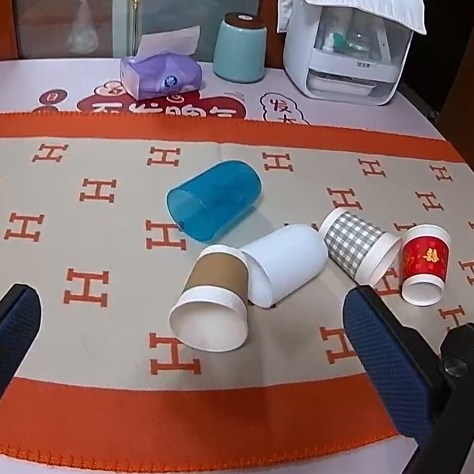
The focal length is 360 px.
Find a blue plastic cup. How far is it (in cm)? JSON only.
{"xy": [213, 200], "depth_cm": 38.8}
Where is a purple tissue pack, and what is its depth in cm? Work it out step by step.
Position in the image: (164, 73)
Endpoints: (121, 80), (201, 69)
Size in pixels = sqrt((201 - 121)**2 + (80 - 69)**2) = 81 px
Physical size ~ 15.5 cm
Distance from the camera = focal length * physical size / size in pixels = 360 * 15.5 / 81 = 68.9 cm
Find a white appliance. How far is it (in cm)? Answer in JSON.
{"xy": [350, 20], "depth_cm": 62.3}
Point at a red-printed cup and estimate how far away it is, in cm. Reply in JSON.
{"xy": [425, 253], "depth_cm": 34.2}
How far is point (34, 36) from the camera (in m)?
0.788
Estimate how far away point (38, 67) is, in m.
0.758
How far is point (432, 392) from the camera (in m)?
0.057
